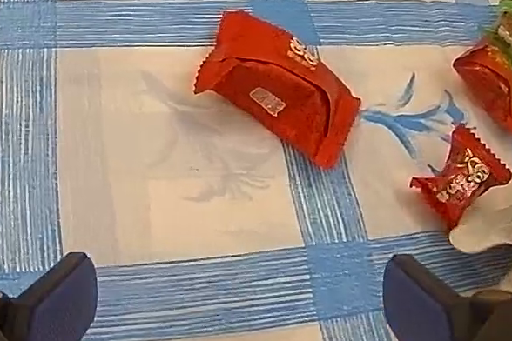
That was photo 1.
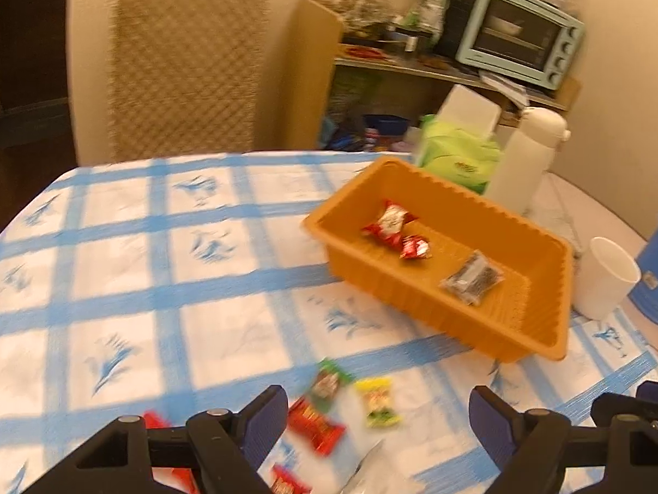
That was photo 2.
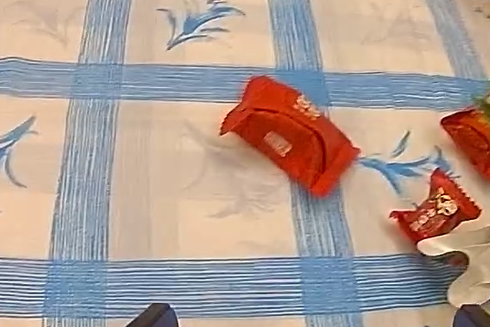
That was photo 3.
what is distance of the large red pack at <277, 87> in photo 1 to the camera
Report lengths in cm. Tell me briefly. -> The depth is 24.5 centimeters.
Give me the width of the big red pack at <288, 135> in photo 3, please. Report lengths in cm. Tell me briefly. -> 3.4 centimeters
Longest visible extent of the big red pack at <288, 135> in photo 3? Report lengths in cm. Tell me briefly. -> I'd say 6.4 centimeters.
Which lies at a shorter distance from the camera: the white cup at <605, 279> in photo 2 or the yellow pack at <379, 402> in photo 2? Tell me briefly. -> Closer: the yellow pack
